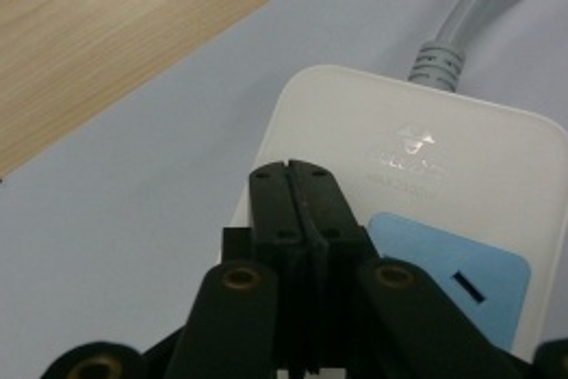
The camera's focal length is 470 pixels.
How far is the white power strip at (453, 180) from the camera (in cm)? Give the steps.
Real size ≈ 7.2 cm
Endpoints: (304, 71), (558, 257)
Size in the image = √((558 - 304)² + (257 - 71)²) = 315 px
Depth = focal length × real size / size in the image = 470 × 7.2 / 315 = 10.7 cm
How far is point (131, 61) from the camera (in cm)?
19.8
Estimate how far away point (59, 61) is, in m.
0.21
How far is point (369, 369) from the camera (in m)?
0.07
